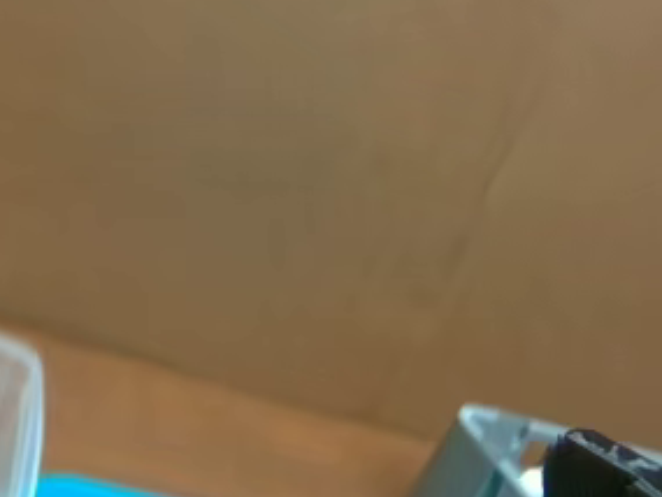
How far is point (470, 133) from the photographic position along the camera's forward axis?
661mm

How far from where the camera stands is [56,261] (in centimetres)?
60.6

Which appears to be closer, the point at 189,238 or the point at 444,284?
the point at 189,238

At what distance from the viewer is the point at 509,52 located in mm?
644

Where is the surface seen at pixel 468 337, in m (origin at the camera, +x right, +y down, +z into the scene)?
(0.121, 0.081, 0.738)

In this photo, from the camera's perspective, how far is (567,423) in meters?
0.81

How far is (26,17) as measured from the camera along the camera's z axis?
0.53 m

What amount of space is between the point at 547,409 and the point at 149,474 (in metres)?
0.43

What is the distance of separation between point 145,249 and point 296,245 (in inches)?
5.09

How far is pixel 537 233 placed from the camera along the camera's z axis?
2.345ft

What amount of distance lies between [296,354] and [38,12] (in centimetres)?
36.9

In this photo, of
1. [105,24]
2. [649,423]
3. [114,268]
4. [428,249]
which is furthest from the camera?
[649,423]

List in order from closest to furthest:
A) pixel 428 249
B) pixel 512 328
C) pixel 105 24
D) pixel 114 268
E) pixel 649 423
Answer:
pixel 105 24, pixel 114 268, pixel 428 249, pixel 512 328, pixel 649 423

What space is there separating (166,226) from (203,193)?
42 millimetres

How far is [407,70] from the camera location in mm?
625

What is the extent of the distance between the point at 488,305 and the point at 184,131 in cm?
32.5

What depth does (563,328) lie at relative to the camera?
0.76 meters

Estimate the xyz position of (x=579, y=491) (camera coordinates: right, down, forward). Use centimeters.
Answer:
(2.8, 2.8, 9.8)

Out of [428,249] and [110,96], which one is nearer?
[110,96]

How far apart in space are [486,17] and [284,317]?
30.2cm

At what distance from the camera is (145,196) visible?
0.60m

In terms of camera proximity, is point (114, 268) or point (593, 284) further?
point (593, 284)

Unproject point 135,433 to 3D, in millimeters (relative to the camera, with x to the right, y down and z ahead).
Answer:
(-146, 137, 555)
